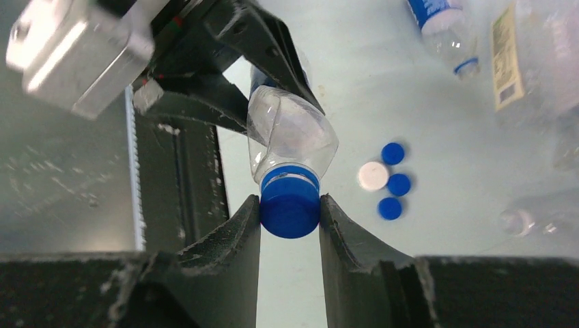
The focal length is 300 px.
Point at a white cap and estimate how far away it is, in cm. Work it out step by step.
Position in the image: (373, 173)
Edge pixels: (358, 183), (387, 169)
Size in pixels = √((387 - 358)² + (183 - 169)²) = 32 px
True size ≈ 4.3 cm
Distance from the camera = focal length × true size / size in pixels = 300 × 4.3 / 32 = 40.3 cm
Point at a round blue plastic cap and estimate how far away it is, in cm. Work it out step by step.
Position in the image: (399, 184)
Edge pixels: (391, 176), (407, 192)
Size in pixels = √((407 - 391)² + (192 - 176)²) = 23 px
True size ≈ 2.9 cm
Distance from the camera = focal length × true size / size in pixels = 300 × 2.9 / 23 = 37.8 cm
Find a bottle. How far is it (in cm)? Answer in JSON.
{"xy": [443, 18], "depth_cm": 39.8}
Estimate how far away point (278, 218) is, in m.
0.13
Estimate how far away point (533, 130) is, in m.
0.40
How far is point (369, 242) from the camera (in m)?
0.08
